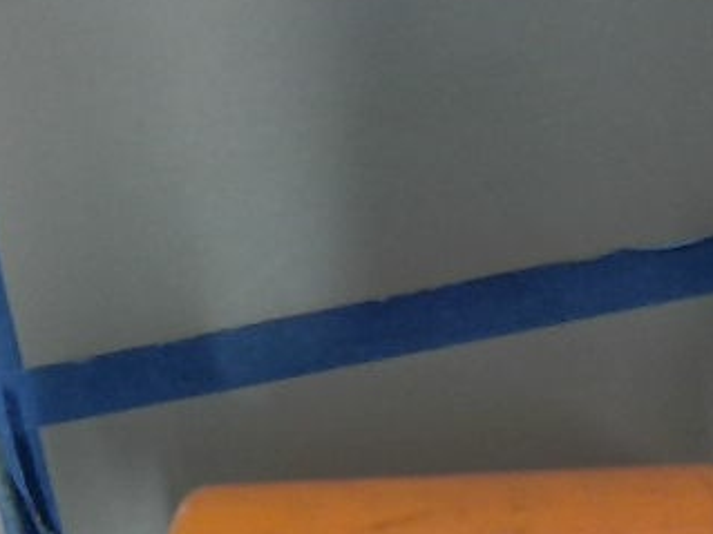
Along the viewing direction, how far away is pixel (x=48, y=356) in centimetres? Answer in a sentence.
Its depth is about 17.5 centimetres.
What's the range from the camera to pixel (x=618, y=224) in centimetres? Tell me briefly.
16.3 centimetres from the camera.
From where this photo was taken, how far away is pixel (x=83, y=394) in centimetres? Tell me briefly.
17.5 centimetres, roughly.
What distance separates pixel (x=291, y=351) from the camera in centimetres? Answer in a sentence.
It's roughly 17.1 centimetres from the lens.
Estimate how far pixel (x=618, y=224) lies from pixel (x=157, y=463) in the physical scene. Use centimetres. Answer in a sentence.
The distance is about 8.5 centimetres.
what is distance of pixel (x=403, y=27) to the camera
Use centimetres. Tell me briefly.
16.3 centimetres, roughly.
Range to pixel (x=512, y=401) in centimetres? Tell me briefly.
16.7 centimetres, roughly.
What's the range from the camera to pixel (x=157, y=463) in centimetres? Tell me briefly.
Depth: 17.5 centimetres.
